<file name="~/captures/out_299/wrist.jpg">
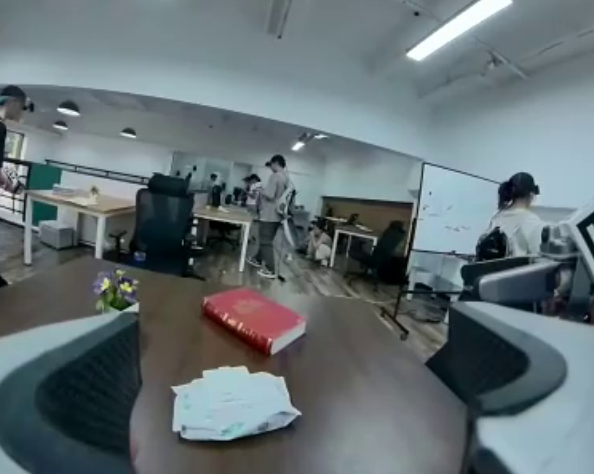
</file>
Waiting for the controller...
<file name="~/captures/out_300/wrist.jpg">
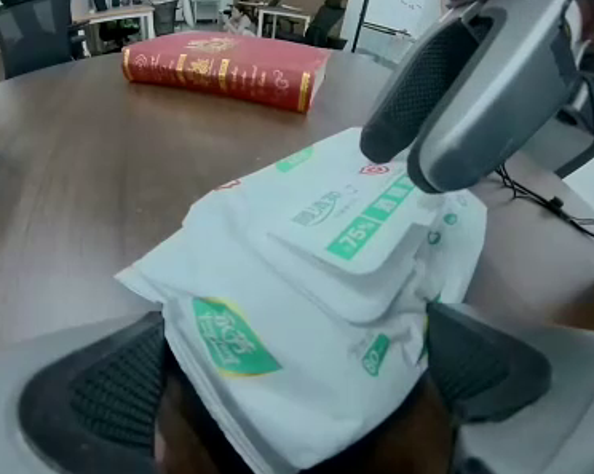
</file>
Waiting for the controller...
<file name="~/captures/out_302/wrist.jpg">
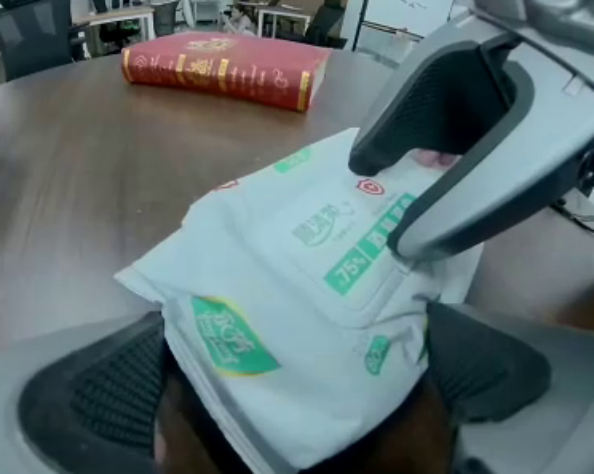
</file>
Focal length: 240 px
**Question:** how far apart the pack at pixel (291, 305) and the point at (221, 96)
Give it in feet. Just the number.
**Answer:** 0.9

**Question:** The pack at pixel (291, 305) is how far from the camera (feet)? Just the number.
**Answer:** 0.3

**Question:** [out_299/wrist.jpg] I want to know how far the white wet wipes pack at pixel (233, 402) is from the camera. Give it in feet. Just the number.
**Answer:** 1.3

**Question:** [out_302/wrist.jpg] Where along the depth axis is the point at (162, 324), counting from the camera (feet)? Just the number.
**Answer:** 0.3

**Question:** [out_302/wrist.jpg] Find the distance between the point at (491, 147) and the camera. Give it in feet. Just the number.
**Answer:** 0.2

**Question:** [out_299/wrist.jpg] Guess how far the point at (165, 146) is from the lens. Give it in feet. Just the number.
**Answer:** 15.0

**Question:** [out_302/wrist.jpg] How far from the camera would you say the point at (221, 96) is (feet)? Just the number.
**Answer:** 0.8

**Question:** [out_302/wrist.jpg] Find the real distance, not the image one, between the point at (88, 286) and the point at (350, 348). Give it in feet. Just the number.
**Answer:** 0.4

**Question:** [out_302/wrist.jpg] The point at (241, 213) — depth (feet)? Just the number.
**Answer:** 0.4

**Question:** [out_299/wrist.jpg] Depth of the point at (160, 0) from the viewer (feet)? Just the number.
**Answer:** 6.8

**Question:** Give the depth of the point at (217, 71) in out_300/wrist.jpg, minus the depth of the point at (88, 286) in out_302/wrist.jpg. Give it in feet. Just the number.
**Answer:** 0.4

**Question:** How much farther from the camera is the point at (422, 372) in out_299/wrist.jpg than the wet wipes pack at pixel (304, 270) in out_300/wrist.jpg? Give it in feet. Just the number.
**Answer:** 1.6

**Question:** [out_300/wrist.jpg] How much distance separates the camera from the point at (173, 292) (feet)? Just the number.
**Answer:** 0.3

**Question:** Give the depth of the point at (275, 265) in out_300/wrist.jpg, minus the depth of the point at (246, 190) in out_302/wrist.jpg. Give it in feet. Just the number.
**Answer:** -0.1

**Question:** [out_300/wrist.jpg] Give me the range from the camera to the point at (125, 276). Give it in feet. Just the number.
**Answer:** 0.3

